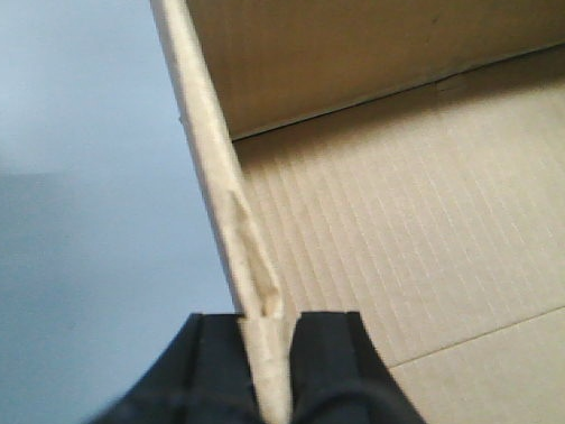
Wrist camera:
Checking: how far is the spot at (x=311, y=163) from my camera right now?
32.1cm
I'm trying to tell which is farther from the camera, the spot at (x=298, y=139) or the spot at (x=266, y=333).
The spot at (x=298, y=139)
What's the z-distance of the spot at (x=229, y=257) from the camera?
10.5cm
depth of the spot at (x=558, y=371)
28.9cm
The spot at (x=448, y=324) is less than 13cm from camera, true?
No
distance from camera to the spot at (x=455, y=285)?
30.0cm
